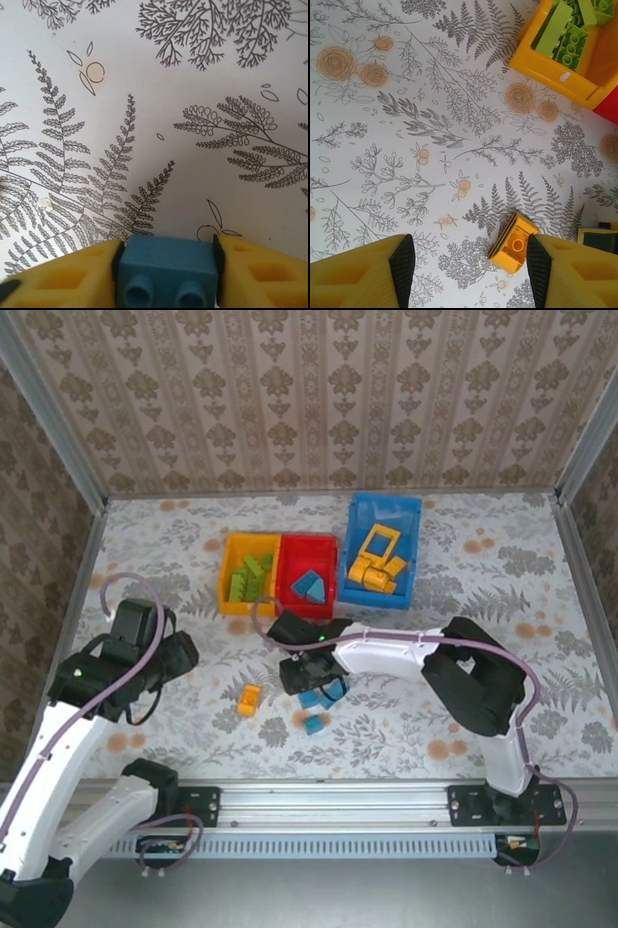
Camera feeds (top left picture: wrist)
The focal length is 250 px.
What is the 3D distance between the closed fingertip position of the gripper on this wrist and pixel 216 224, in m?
0.021

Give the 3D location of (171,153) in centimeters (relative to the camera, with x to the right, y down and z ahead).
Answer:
(0.6, 0.0, 9.1)

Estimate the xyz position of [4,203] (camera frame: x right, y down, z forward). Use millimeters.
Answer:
(-65, 22, 111)

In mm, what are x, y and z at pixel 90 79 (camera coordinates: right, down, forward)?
(-24, -28, 94)

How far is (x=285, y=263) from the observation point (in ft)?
0.221

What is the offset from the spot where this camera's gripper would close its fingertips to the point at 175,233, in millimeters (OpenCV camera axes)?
(3, -5, 3)

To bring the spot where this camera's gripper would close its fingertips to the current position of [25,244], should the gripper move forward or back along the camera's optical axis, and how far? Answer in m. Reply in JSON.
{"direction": "forward", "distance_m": 0.019}

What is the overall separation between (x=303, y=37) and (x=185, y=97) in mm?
41

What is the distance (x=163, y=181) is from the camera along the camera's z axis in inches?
3.68

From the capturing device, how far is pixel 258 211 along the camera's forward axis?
0.287ft

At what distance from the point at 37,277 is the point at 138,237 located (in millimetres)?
39

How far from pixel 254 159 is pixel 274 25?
0.143 ft

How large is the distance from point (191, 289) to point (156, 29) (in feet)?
0.277

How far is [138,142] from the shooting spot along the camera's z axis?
0.093 meters

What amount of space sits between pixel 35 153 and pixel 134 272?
6.2 centimetres

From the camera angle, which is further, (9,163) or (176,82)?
(9,163)

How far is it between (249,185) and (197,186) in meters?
0.018

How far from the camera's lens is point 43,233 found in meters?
0.109

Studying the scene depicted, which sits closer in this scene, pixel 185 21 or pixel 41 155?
pixel 185 21

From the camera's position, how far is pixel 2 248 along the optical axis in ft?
0.378

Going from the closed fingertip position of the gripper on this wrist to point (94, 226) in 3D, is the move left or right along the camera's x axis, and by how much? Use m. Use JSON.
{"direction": "left", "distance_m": 0.029}

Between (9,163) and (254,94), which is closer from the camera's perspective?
(254,94)

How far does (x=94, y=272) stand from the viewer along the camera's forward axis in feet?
0.218

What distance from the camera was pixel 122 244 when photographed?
0.091 m

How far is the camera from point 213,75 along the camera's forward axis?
0.275ft
